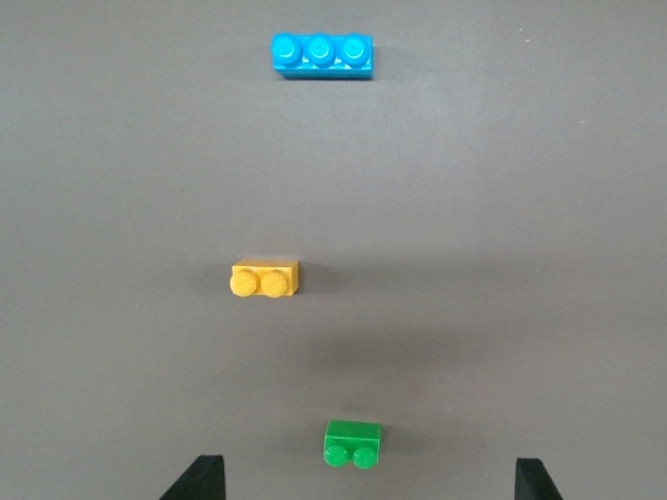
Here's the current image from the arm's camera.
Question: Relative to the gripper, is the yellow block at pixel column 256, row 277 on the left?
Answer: Yes

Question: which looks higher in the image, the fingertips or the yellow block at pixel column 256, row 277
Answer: The yellow block at pixel column 256, row 277

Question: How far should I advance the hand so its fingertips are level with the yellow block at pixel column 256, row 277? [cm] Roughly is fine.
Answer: 34 centimeters

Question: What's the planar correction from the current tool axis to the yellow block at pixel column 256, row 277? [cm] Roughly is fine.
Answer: Left: 14 centimeters, up: 4 centimeters

